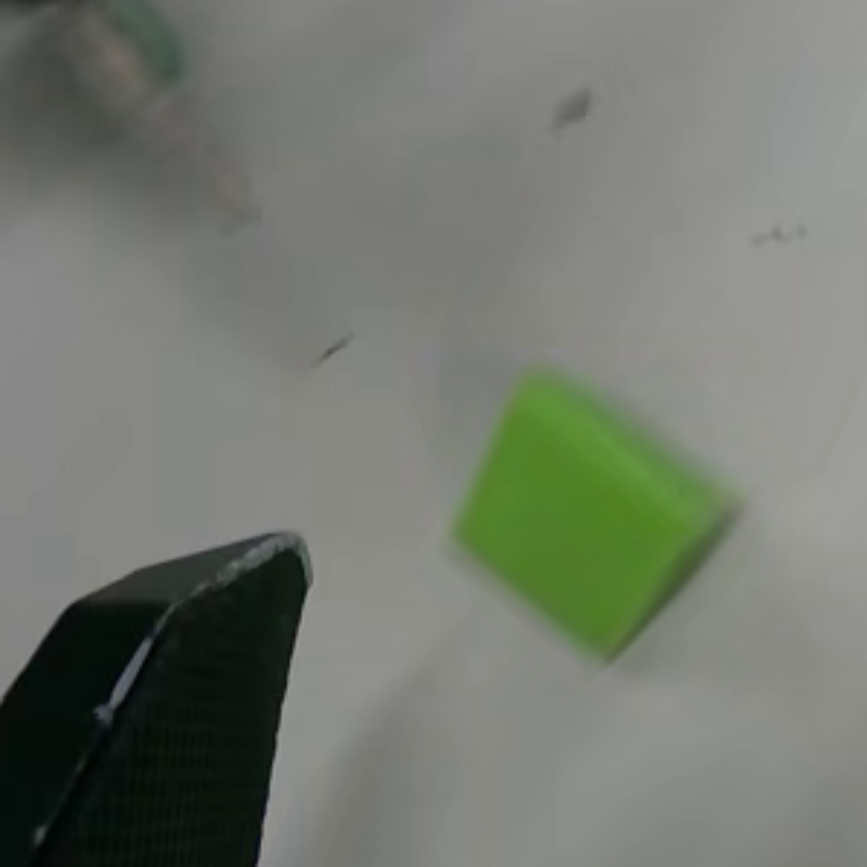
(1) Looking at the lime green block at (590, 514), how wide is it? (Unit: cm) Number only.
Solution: 3.1
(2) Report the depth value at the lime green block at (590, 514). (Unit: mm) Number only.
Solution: 150
